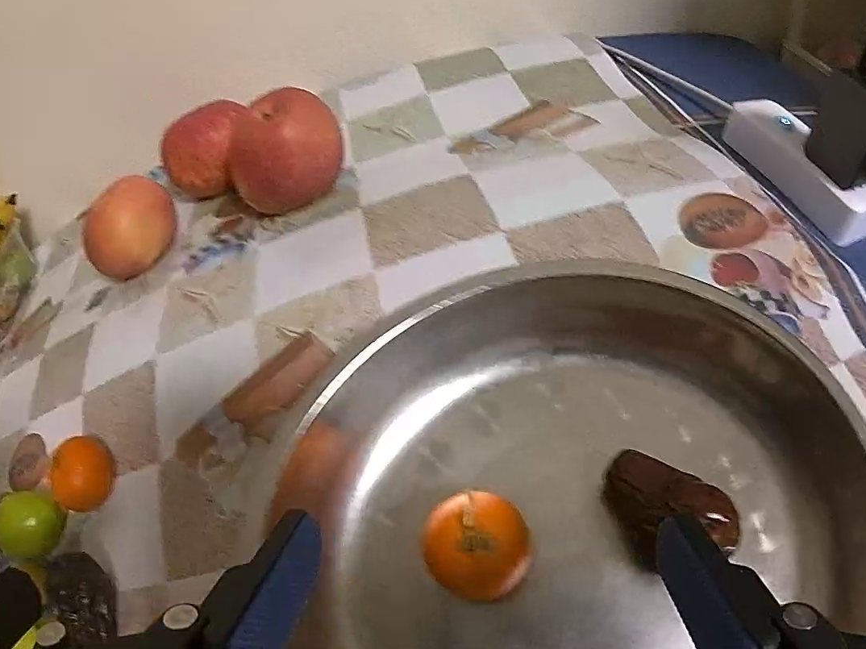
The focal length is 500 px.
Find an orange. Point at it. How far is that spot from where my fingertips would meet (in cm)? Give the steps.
Where the fingertips would meet: at (489, 520), depth ≈ 12.9 cm
Orange: at (476, 544), depth ≈ 14.5 cm
Forward = object depth − fingertip depth = 14.5 − 12.9 = 1.6 cm
Right of the fingertips ≈ -0.4 cm
Down from the fingertips ≈ 1.2 cm
Total distance = √(forward² + right² + down²) = √(1.6² + (-0.4)² + 1.2²) = 2.0 cm
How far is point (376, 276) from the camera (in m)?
0.233
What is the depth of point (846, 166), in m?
0.202
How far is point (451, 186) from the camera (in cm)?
26.4
